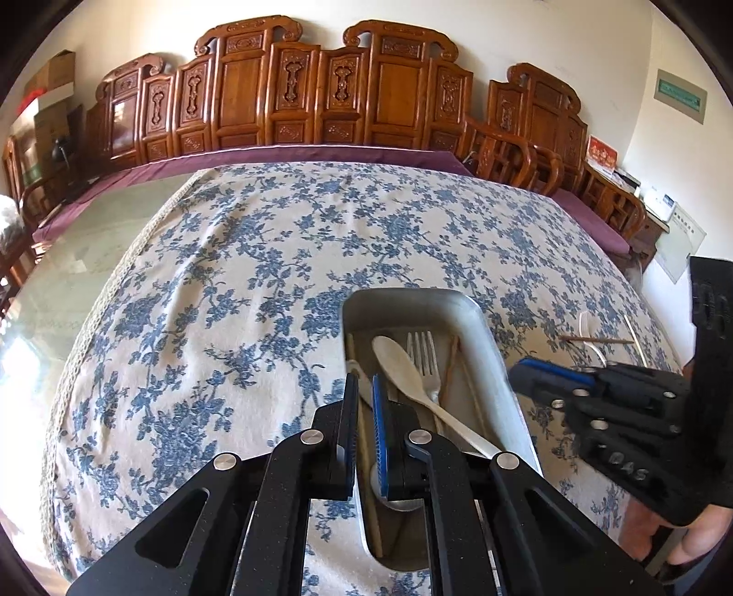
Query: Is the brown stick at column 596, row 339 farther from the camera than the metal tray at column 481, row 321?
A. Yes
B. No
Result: A.
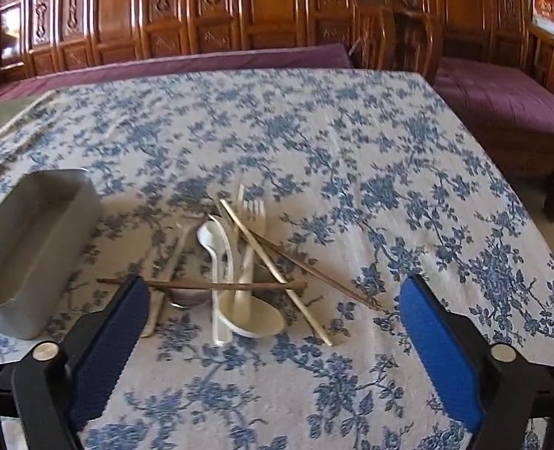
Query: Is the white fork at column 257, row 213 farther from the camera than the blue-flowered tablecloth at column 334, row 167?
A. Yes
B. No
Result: B.
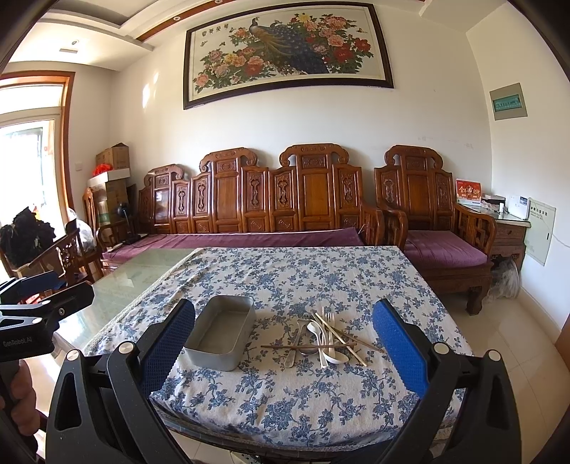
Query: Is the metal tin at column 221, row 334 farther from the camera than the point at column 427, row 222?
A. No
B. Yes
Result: A.
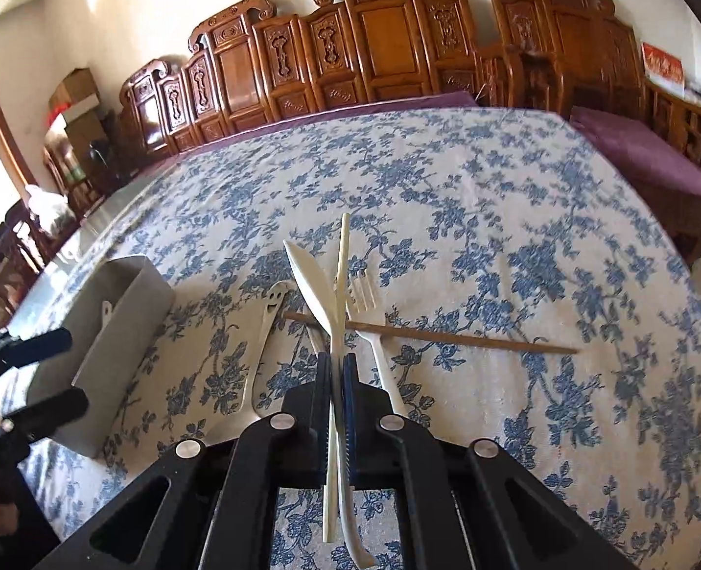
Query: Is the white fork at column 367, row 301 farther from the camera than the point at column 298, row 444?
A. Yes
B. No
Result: A.
